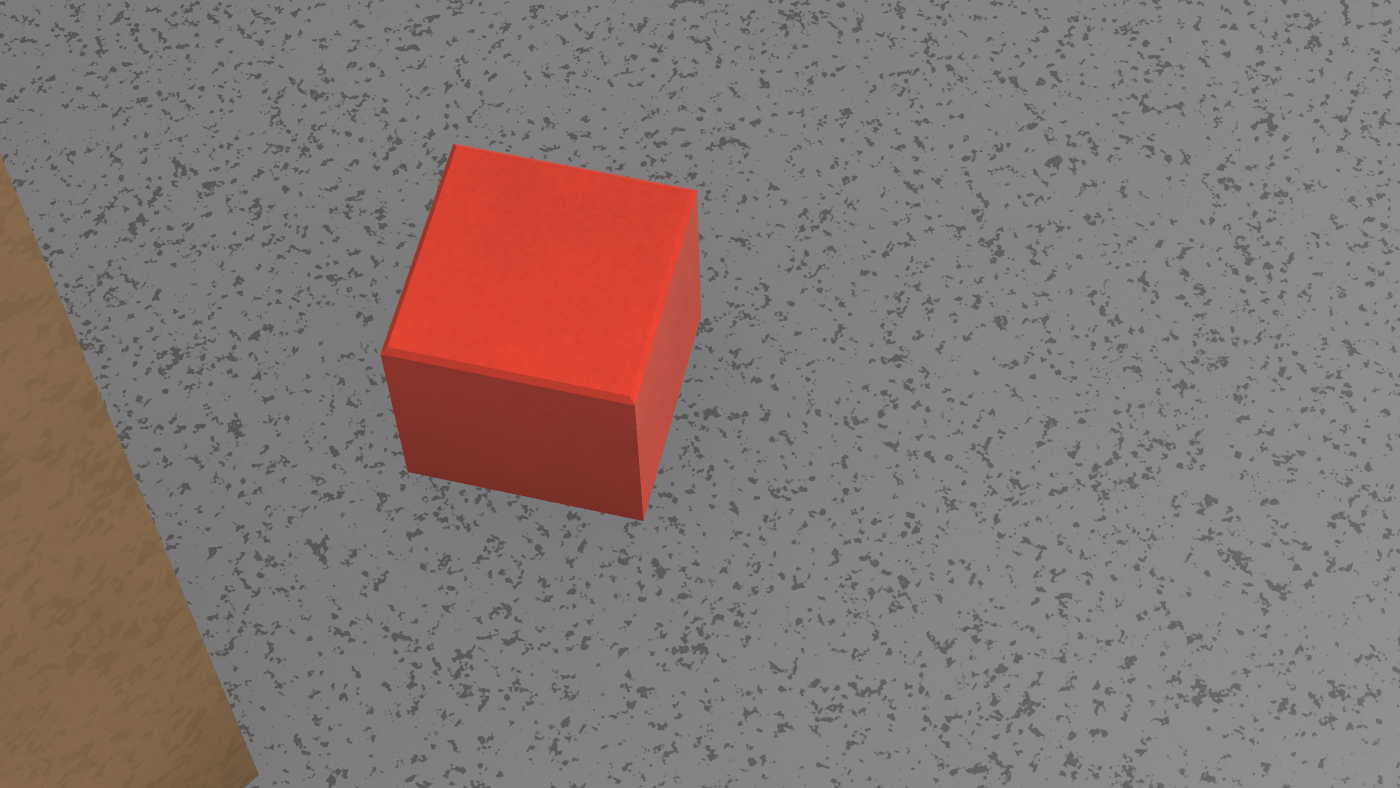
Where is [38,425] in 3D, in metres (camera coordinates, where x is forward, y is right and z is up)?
(0.259, -0.063, -0.003)

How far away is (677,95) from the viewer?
401mm

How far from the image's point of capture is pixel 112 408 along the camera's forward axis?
0.376 m

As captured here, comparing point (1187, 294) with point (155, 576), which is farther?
point (1187, 294)

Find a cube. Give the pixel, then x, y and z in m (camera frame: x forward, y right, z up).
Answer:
(545, 330), at (0.342, -0.019, 0.008)

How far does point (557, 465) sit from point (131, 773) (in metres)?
0.070

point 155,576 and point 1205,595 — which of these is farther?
point 1205,595

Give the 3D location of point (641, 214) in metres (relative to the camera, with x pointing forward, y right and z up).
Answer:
(0.351, -0.008, 0.023)

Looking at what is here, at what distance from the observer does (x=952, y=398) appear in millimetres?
374

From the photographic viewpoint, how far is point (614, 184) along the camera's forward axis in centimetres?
35.3

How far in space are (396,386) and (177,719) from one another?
53mm

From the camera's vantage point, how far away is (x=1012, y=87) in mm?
400

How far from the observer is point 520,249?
34.8 cm

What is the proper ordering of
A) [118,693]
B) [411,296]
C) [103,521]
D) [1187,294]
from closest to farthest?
1. [103,521]
2. [118,693]
3. [411,296]
4. [1187,294]

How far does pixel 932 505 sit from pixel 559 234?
0.206 feet

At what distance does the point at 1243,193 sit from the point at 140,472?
160 mm

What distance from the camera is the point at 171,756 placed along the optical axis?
0.326 metres

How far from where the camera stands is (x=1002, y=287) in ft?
1.257
